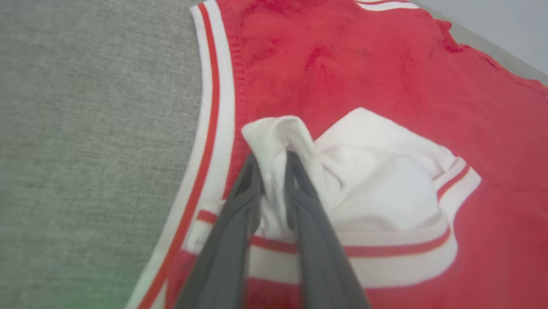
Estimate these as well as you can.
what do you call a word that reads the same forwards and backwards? a palindrome
how far apart the bunched white sleeve near (363, 178) and the spot at (87, 256) Approximately 10.7 centimetres.
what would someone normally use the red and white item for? wearing as clothing
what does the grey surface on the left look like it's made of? woven fabric
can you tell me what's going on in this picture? a dark two-fingered gripper is pinching a bunched white part of a red garment with striped trim, which is lying on a grey surface.
Say how far the spot at (205, 53) is from the spot at (21, 69). Approximately 7.4 centimetres.
distance camera the spot at (251, 214) Approximately 7.6 centimetres.
Determine whether the bunched white sleeve near (363, 178) is located at a distance greater than 6 centimetres from the camera. Answer yes or no. Yes.
